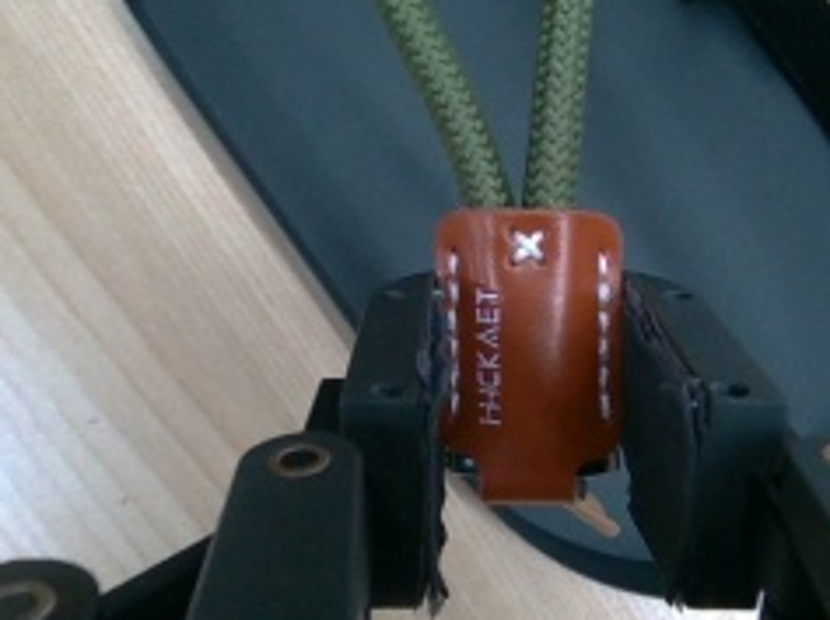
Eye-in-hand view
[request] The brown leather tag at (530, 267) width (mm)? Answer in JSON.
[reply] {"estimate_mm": 19}
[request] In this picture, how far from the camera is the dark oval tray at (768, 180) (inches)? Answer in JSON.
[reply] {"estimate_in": 9.0}
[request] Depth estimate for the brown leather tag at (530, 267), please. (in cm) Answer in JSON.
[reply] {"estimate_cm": 8.2}
